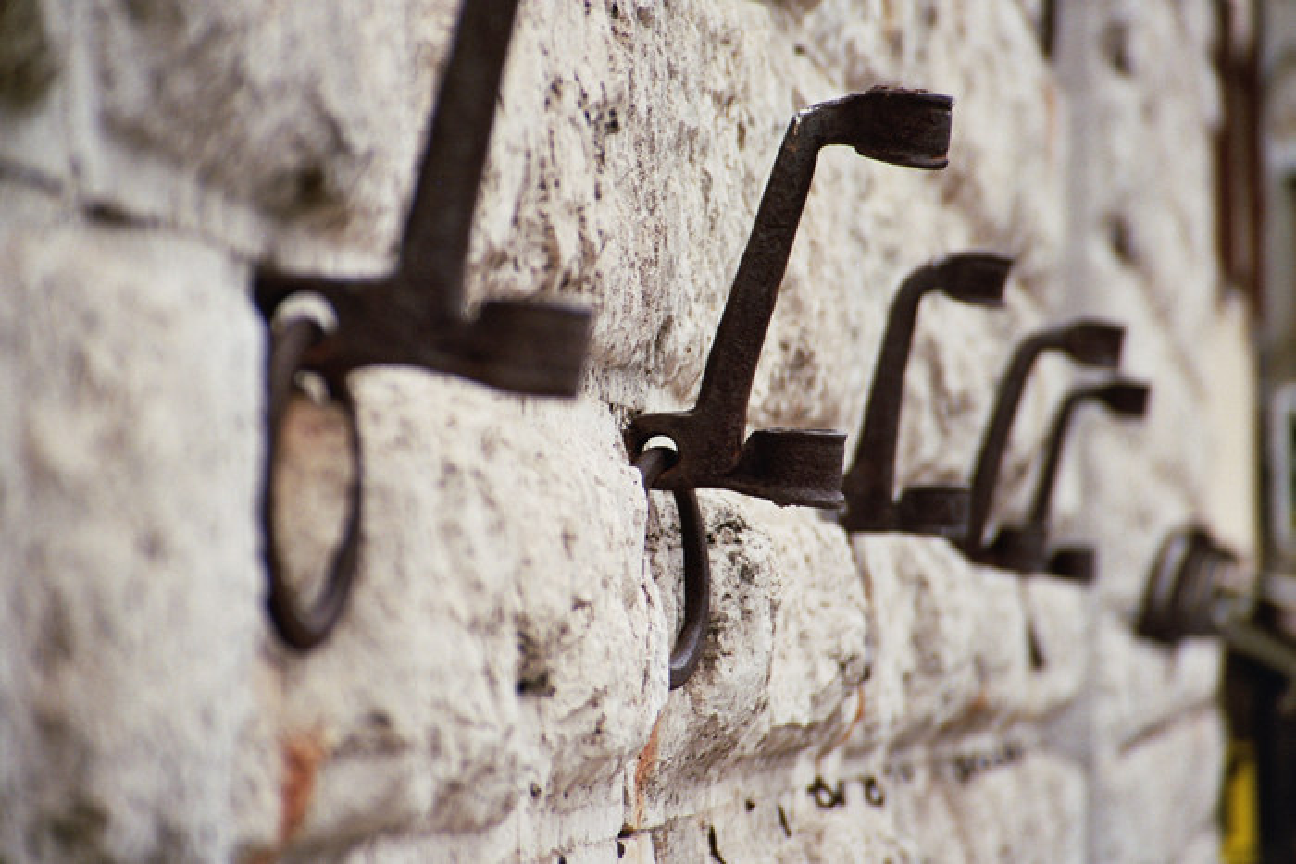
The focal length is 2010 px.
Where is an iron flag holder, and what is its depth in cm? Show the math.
Location: (754, 309)
Endpoints: (671, 681), (876, 87)
Size in pixels = sqrt((876 - 671)^2 + (681 - 87)^2) = 628 px
Actual size: about 33.5 cm
Depth = focal length * actual size / size in pixels = 2010 * 33.5 / 628 = 107.2 cm
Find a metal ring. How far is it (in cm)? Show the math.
Location: (343, 563)
Endpoints: (295, 319), (313, 644)
Size in pixels = sqrt((313 - 295)^2 + (644 - 319)^2) = 325 px
Actual size: about 13.2 cm
Depth = focal length * actual size / size in pixels = 2010 * 13.2 / 325 = 81.6 cm
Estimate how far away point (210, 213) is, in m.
0.806
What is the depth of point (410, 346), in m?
0.812
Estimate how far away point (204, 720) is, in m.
0.772
